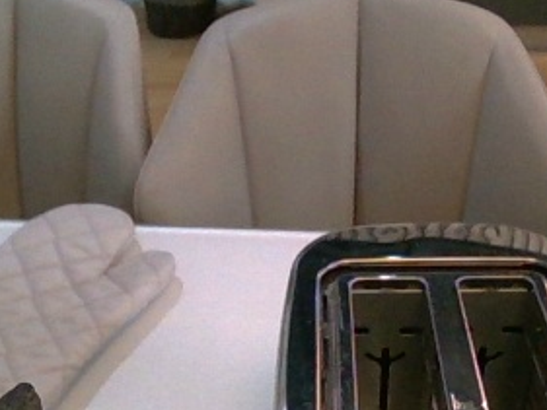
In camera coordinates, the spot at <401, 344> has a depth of 40 cm.
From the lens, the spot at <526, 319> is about 39 cm away.
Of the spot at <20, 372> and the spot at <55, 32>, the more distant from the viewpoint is the spot at <55, 32>.
